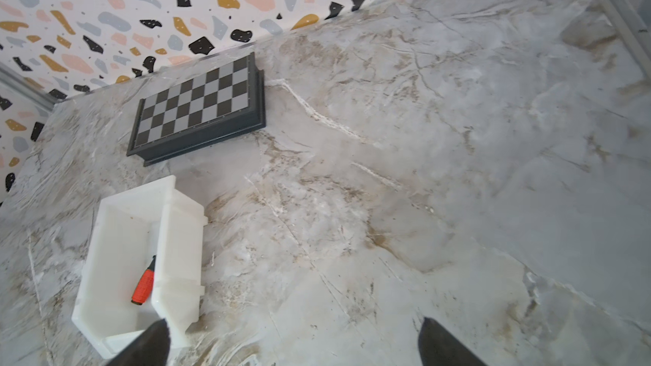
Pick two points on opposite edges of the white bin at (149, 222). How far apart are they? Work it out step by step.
True size ≈ 13.9 cm
Edge pixels: (87, 255), (200, 281)
Apparent size = √((200 - 87)² + (281 - 255)²) = 116 px
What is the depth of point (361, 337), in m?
0.250
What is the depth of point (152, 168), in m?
0.460
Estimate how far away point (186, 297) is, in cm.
29.3
